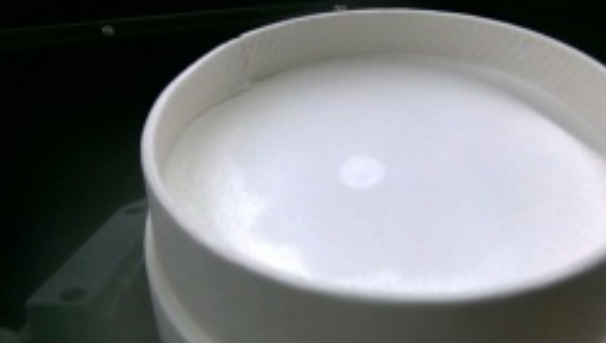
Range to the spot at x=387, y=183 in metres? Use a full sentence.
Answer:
In camera coordinates, the spot at x=387, y=183 has a depth of 0.077 m.
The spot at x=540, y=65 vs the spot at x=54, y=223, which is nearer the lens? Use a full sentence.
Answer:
In this photo, of the spot at x=540, y=65 and the spot at x=54, y=223, the one closer to the camera is the spot at x=540, y=65.
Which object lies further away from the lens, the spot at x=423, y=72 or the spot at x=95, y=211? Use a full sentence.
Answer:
Of the two, the spot at x=423, y=72 and the spot at x=95, y=211, the farther is the spot at x=95, y=211.
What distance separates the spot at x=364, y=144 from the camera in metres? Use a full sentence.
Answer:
The distance from the camera to the spot at x=364, y=144 comes out to 0.083 m.
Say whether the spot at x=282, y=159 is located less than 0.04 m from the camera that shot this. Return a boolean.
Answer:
False
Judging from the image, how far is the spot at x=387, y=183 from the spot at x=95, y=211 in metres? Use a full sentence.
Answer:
The real-world distance between the spot at x=387, y=183 and the spot at x=95, y=211 is approximately 1.227 m.
